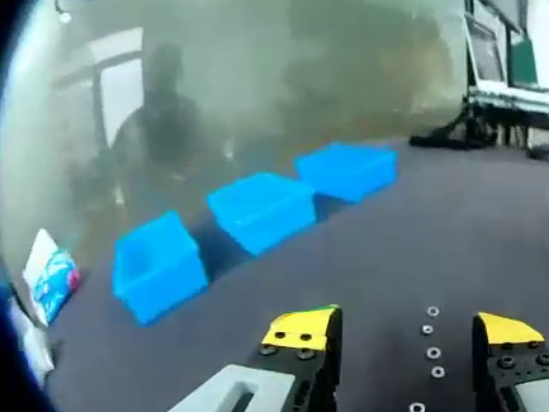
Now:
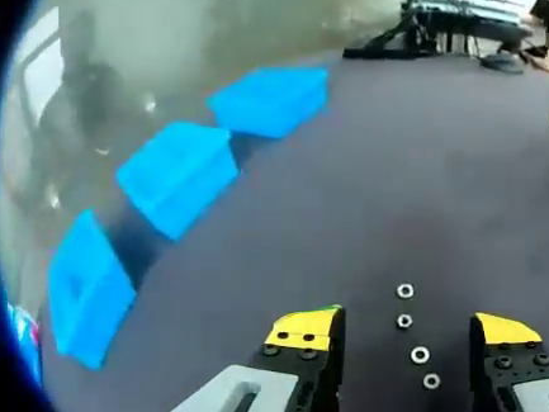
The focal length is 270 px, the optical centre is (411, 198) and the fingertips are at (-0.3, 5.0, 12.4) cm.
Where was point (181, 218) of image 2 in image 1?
[262, 241]
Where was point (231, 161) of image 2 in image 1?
[311, 210]
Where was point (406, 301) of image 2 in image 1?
[432, 318]
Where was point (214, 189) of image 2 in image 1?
[293, 227]
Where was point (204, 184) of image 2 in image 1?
[285, 220]
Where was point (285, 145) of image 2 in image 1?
[357, 208]
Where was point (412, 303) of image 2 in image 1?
[436, 321]
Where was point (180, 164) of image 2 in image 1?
[266, 201]
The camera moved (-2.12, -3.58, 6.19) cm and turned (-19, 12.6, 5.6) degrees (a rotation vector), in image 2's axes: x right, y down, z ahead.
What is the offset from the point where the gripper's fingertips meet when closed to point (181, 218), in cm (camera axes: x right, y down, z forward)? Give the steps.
In image 1: (262, 241)
Lens distortion: too large to triangulate
Depth ≈ 18.6 cm
Right of the camera ≈ -21.8 cm
Down from the camera ≈ 1.9 cm
From the fingertips = (right, down, depth) - fingertips = (-21.8, 1.9, 18.6) - (-0.3, 5.0, 12.4) = (-21.5, -3.1, 6.2) cm
Between the fingers? no
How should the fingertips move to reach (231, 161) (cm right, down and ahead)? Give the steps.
In image 1: (311, 210)
Lens distortion: too large to triangulate
Depth ≈ 23.8 cm
Right of the camera ≈ -19.1 cm
Down from the camera ≈ -3.9 cm
From the fingertips = (right, down, depth) - fingertips = (-19.1, -3.9, 23.8) - (-0.3, 5.0, 12.4) = (-18.8, -8.9, 11.4) cm
Between the fingers? no
